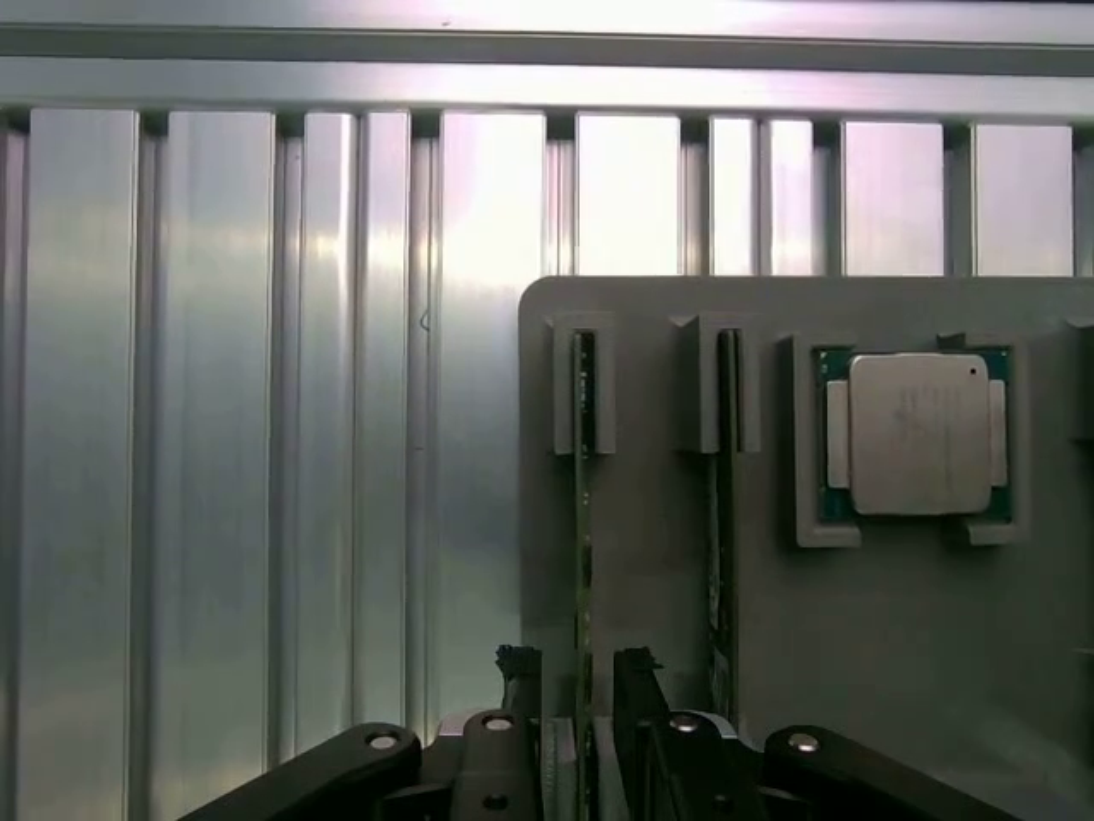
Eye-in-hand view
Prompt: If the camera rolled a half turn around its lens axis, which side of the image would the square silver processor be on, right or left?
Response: left

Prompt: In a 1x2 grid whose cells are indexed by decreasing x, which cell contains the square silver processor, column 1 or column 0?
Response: column 0

